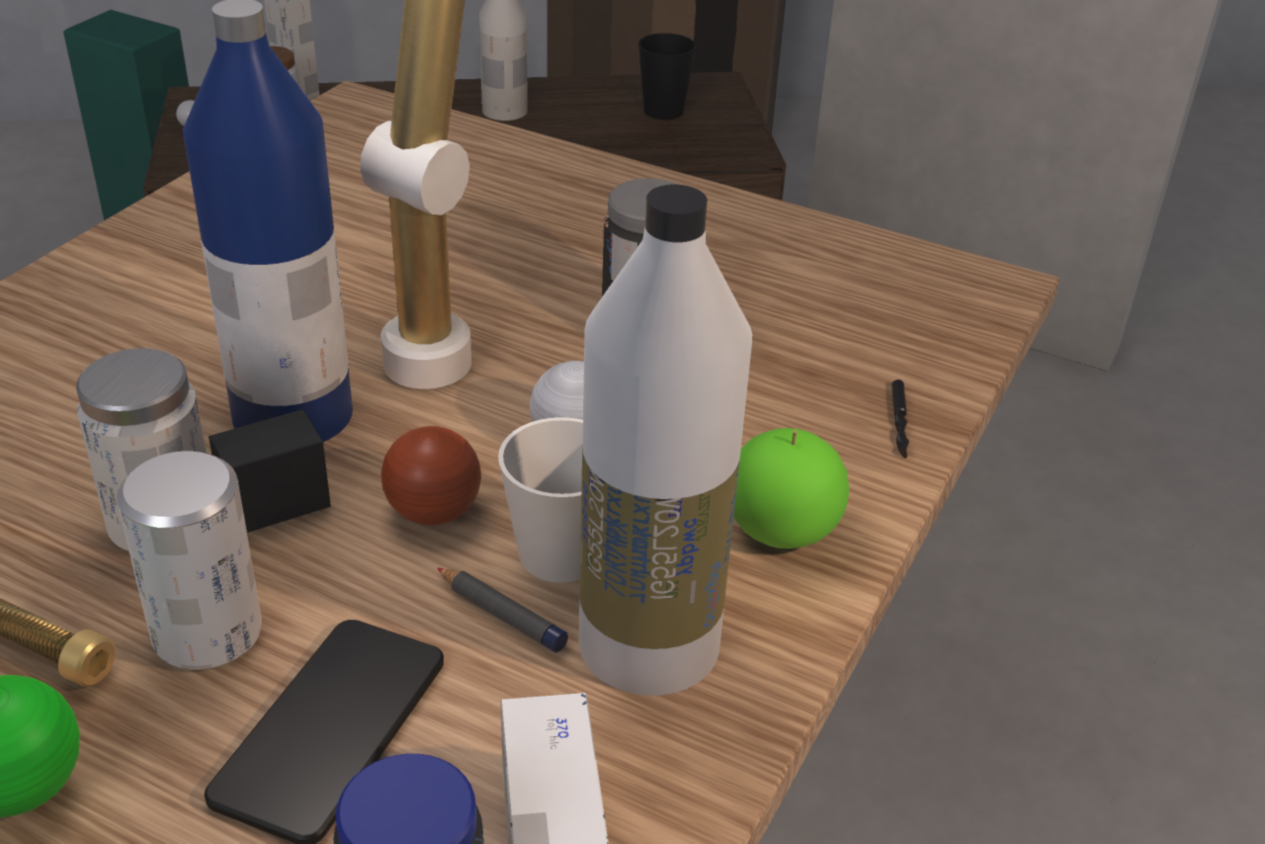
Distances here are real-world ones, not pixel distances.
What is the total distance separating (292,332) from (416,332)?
0.123 metres

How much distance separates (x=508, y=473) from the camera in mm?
881

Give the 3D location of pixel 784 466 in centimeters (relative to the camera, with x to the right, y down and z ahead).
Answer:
(9.8, 2.9, 91.5)

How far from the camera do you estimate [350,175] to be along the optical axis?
4.444 feet

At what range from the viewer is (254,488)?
3.063ft

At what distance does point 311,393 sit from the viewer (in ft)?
3.287

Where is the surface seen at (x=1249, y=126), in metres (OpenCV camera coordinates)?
(1.535, -0.736, 3.535)

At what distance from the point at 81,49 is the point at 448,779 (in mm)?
1944

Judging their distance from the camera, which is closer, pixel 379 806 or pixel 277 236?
pixel 379 806

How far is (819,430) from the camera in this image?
106.5 cm

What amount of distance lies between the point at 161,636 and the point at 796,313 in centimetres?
58.6

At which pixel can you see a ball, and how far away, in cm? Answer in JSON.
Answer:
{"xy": [431, 475], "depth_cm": 92.2}

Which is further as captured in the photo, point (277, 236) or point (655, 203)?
point (277, 236)

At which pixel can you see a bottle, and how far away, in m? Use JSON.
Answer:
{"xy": [267, 231], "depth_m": 0.915}

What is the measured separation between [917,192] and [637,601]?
1985 millimetres

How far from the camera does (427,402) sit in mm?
1074

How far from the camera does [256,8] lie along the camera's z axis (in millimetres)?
869

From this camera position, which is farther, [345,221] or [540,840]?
[345,221]

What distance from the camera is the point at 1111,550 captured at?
2.263 metres
